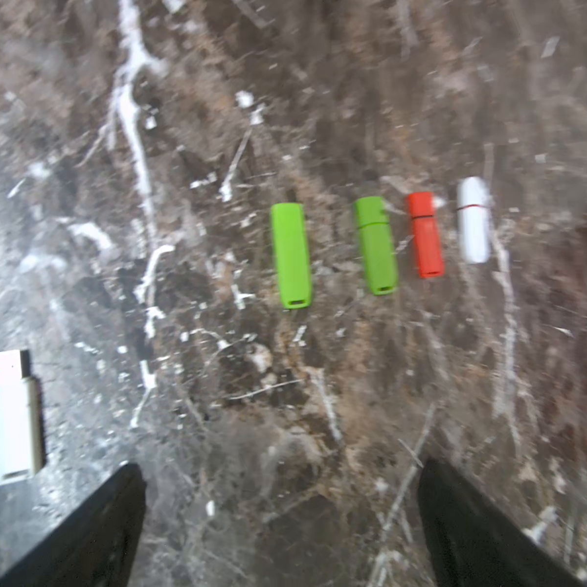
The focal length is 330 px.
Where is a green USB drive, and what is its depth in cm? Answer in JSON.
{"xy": [290, 245], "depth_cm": 19.3}
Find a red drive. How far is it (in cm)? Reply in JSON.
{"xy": [430, 263], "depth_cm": 22.3}
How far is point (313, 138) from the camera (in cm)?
21.3
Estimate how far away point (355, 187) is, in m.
0.220
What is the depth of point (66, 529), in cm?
6.8
